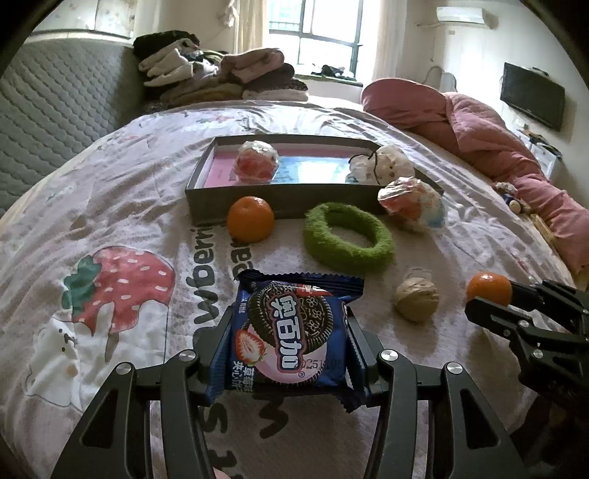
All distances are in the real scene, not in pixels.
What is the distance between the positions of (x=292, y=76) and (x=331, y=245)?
52.44 inches

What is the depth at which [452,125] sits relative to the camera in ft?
1.915

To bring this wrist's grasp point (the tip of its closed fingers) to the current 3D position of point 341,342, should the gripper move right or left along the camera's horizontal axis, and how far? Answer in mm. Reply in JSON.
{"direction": "right", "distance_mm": 22}

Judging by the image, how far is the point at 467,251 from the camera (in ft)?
0.651

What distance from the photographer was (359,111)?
0.722m

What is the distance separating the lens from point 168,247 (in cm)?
17.6

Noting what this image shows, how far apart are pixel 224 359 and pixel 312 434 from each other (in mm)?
61

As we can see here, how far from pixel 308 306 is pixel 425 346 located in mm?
95

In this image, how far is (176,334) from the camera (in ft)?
0.392

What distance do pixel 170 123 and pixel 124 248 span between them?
58.5 cm

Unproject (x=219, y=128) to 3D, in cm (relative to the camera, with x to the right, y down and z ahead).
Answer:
(-17.9, -30.9, 48.6)

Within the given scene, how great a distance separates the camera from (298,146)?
388 millimetres

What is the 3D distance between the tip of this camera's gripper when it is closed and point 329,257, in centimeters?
5.2

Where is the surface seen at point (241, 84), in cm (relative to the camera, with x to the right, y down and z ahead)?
(-28.2, -95.8, 101.9)

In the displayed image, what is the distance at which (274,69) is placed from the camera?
95.5 centimetres

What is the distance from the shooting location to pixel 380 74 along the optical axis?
2.109 metres

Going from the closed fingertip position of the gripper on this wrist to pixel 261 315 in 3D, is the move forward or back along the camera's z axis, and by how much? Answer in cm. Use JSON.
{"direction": "back", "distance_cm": 3.1}

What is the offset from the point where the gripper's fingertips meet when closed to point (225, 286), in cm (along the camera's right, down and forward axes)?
(-4.5, -1.1, 2.1)

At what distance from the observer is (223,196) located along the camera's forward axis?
0.644ft

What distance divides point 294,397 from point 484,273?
0.505ft

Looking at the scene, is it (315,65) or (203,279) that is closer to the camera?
(203,279)

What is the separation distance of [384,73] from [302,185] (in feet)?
10.535

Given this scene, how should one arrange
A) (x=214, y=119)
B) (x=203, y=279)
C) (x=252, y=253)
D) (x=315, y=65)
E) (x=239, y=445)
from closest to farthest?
1. (x=239, y=445)
2. (x=203, y=279)
3. (x=252, y=253)
4. (x=214, y=119)
5. (x=315, y=65)

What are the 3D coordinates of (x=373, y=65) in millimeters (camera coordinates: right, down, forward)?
(1054, -2389, 2028)

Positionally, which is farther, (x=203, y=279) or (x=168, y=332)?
(x=203, y=279)

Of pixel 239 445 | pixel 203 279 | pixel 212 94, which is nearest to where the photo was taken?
pixel 239 445
